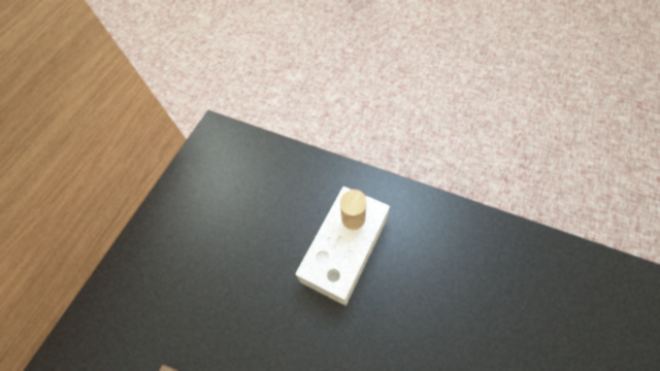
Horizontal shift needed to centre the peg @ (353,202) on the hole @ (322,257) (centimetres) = 8.8
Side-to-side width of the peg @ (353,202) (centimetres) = 4.5
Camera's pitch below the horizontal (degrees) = 63
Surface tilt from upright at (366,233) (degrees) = 89
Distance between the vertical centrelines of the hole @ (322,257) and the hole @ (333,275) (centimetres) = 3.6
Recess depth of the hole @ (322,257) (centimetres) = 1.1
